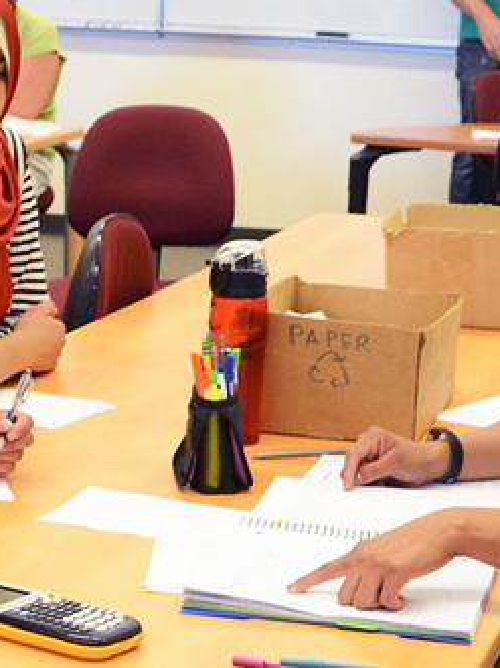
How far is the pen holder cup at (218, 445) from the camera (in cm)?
202.7
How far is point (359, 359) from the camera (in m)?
2.271
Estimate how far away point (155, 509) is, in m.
1.940
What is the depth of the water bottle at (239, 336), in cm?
222.7
